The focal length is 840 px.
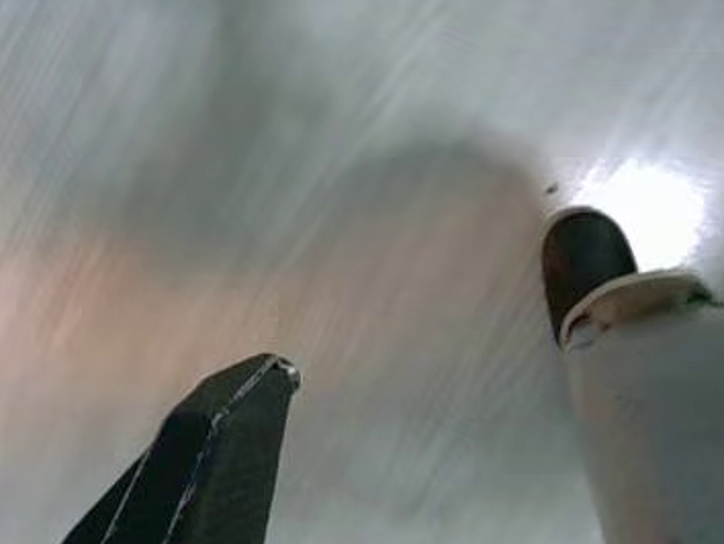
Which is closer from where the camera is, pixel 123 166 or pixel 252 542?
pixel 252 542

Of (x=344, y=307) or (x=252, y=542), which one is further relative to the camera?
(x=344, y=307)

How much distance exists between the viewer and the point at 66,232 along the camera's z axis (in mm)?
623

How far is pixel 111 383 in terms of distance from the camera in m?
0.630

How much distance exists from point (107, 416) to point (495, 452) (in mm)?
282

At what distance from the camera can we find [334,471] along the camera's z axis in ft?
2.004

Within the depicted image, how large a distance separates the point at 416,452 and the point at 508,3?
1.056 ft

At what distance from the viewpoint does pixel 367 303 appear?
0.592 m

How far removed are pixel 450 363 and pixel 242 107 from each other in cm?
23.0

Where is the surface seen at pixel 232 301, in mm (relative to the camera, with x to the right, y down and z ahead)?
(-90, 21, 609)

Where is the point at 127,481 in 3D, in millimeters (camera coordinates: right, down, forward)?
(-22, 20, 85)

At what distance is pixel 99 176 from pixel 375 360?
0.766 feet

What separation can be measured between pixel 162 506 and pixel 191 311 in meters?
0.545

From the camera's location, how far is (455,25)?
561 millimetres

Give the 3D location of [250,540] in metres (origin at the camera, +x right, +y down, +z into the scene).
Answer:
(-0.012, 0.029, 0.094)

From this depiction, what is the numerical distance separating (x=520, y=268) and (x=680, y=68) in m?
0.176

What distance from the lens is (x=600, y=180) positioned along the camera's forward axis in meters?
0.557

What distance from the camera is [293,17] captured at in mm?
579

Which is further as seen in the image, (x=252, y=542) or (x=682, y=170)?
(x=682, y=170)

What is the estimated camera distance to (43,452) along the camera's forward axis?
645 millimetres

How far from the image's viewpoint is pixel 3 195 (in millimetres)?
626
